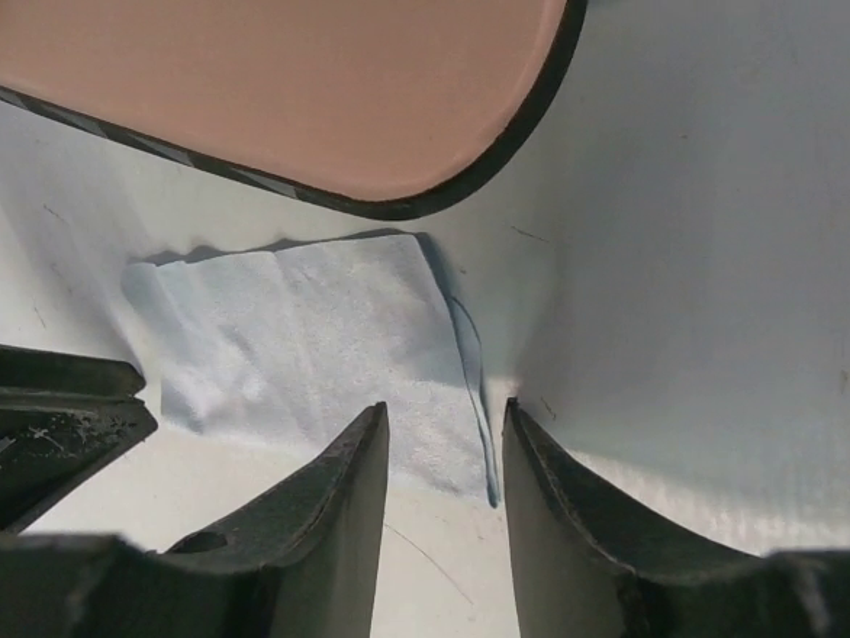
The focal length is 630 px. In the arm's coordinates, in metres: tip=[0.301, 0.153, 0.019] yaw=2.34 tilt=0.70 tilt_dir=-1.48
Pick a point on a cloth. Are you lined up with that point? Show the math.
Cloth: at (303, 332)
Going straight down, the gripper lands at: (468, 400)
Gap right in the image ~ -0.056 m
Gap up in the image ~ 0.004 m
Image right, in the arm's axes = (cos(yaw), sin(yaw)) = (cos(2.34), sin(2.34)) = (-0.696, 0.718)
Image up, in the arm's axes = (-sin(yaw), cos(yaw)) = (-0.718, -0.696)
Move = gap right * image right + gap up * image up = -0.056 * (-0.696, 0.718) + 0.004 * (-0.718, -0.696) = (0.036, -0.043) m
New position = tip + move = (0.301, 0.153) + (0.036, -0.043) = (0.337, 0.110) m
Distance to move = sqrt(0.036**2 + (-0.043)**2) = 0.056 m
Lined up (within 0.02 m)? 0.056 >= 0.02, so no
